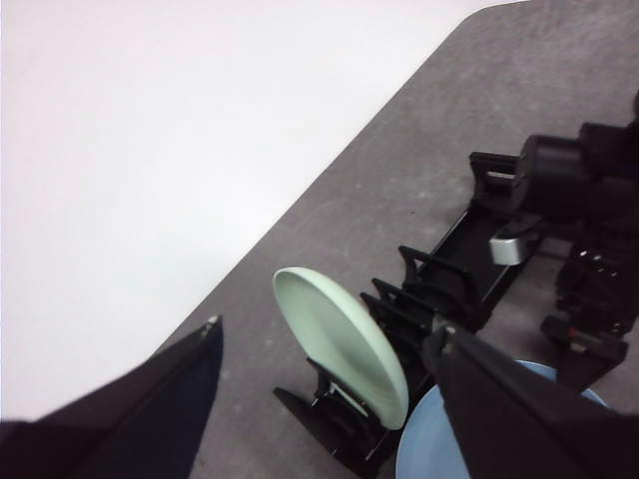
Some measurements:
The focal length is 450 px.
<question>ok so the point at (x=106, y=304) and the point at (x=450, y=246), which one is further away from the camera in this shot</question>
<answer>the point at (x=106, y=304)</answer>
<question>Tell me the distance from the viewpoint to the point at (x=301, y=169).</question>
<answer>36.3 in</answer>
<question>Measure the straight-line distance from the point at (x=358, y=286) to the point at (x=7, y=298).</question>
<answer>20.6 in</answer>
<question>Does the point at (x=358, y=286) appear closer to the camera than the point at (x=213, y=370) in this picture?</question>
<answer>no</answer>
<question>Quick one: depth of the point at (x=423, y=280)?</question>
<answer>22.9 in</answer>
<question>What's the distance from my viewpoint to the point at (x=7, y=298)?</question>
<answer>26.6 in</answer>
<question>What is the Euclidean distance between the point at (x=450, y=246) and the point at (x=106, y=304)?</question>
<answer>22.2 in</answer>
